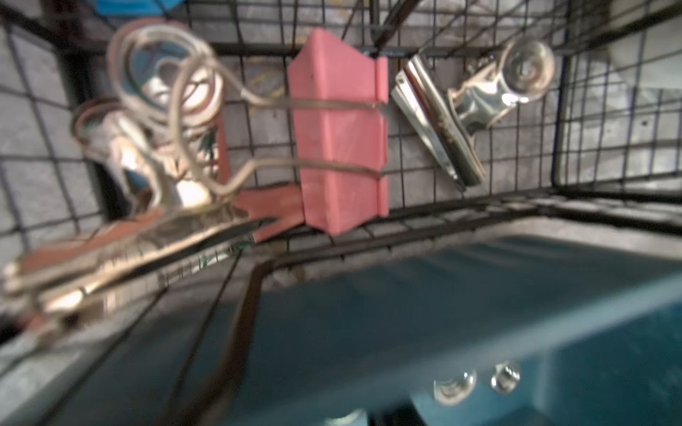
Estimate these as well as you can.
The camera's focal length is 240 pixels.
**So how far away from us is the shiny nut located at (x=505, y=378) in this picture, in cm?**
About 12.7 centimetres.

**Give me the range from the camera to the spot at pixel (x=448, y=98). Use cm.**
About 8.7 centimetres.

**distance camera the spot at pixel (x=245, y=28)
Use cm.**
About 7.5 centimetres.

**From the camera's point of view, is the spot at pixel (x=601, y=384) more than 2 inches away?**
Yes.

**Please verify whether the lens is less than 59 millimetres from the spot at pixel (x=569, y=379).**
No.

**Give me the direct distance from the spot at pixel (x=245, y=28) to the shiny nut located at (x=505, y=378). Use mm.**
About 188 millimetres.

